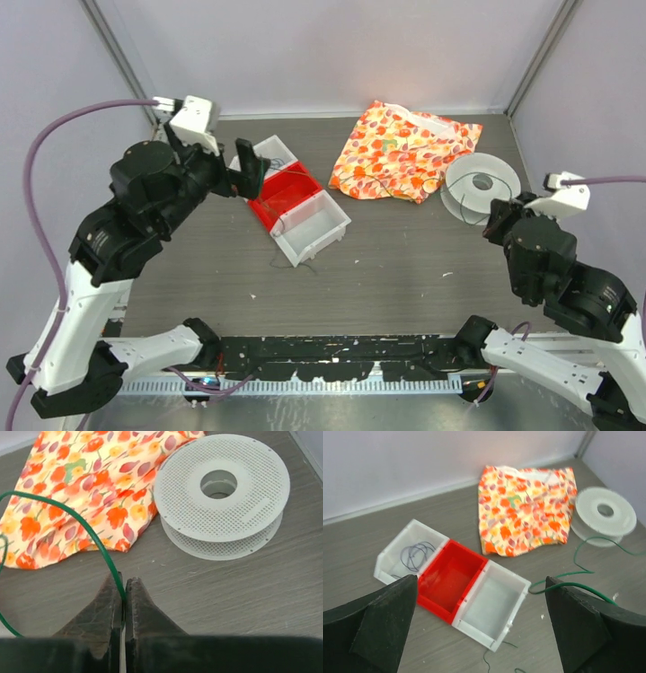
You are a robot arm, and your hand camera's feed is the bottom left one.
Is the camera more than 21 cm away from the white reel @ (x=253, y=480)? Yes.
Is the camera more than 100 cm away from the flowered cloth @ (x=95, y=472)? No.
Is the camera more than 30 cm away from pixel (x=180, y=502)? Yes.
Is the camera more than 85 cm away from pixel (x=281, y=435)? No.
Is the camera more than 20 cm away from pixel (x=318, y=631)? Yes.
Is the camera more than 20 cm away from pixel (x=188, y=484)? Yes.
